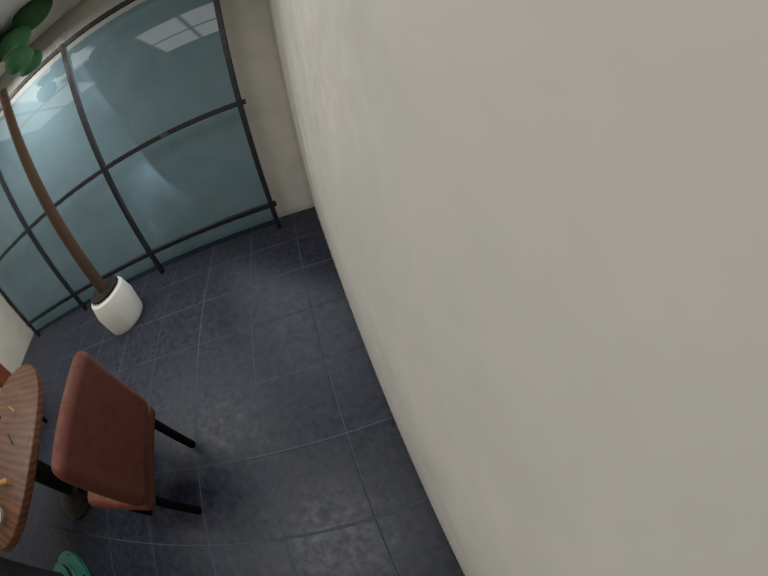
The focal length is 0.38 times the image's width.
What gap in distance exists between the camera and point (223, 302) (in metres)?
2.05

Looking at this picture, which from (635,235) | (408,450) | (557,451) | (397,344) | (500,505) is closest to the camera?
(635,235)

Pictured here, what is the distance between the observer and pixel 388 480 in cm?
113.4

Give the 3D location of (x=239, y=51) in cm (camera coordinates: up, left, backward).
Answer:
(195.5, 119.4, -163.2)

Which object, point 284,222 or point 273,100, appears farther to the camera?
point 284,222

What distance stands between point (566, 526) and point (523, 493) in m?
0.06

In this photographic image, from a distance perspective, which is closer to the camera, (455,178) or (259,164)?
(455,178)

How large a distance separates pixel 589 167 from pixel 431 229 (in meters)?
0.14

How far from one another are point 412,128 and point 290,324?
5.966ft

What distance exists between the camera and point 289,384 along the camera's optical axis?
153.2 cm

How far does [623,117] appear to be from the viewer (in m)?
0.05

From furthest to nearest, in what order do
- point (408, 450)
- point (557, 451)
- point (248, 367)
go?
point (248, 367)
point (408, 450)
point (557, 451)

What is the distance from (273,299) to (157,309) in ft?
4.11

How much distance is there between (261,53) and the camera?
171.8 centimetres

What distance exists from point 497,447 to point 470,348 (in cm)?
8.8

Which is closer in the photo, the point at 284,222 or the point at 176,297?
the point at 176,297

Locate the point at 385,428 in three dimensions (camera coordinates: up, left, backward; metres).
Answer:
(-0.691, -0.007, -1.320)

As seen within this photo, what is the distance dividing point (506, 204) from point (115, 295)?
2881mm

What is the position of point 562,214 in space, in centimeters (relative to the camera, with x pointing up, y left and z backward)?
(2.5, -6.1, -8.5)

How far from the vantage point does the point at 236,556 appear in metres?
0.84

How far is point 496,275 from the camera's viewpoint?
140mm

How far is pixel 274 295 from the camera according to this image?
2.05 metres

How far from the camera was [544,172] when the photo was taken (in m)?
0.09
